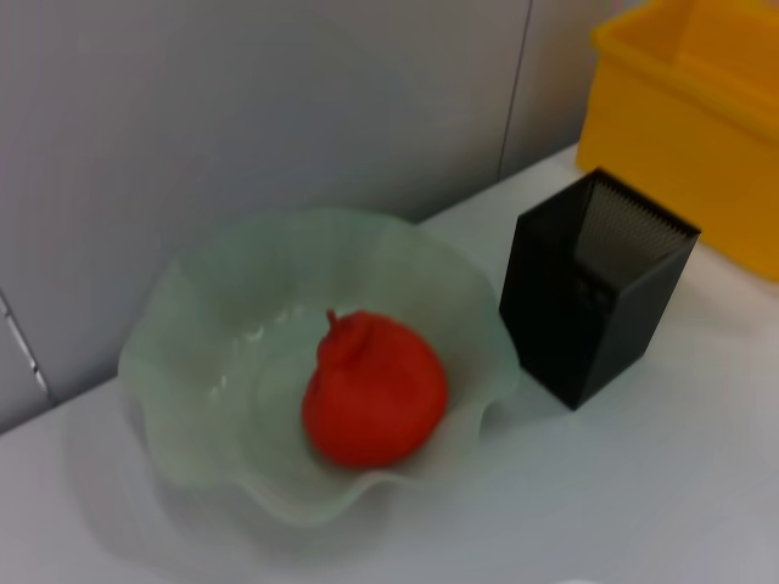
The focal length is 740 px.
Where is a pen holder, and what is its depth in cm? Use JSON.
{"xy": [590, 286], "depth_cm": 38.7}
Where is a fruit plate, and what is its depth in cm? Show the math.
Pixel: (207, 353)
Endpoints: (145, 428), (490, 289)
Span in the image = √((490 − 145)² + (428 − 289)²) = 372 px
Real span ≈ 21.6 cm
Distance from the camera = focal length × real span / span in the image = 740 × 21.6 / 372 = 43.0 cm
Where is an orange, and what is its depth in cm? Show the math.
Pixel: (371, 389)
Endpoints: (356, 468), (397, 322)
Span in the image = √((397 − 356)² + (468 − 322)²) = 152 px
Real span ≈ 8.4 cm
Distance from the camera = focal length × real span / span in the image = 740 × 8.4 / 152 = 40.9 cm
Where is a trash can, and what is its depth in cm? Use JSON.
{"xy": [694, 110], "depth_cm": 49.5}
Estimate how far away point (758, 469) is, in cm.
43.6
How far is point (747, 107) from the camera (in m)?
0.468
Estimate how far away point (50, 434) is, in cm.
44.1
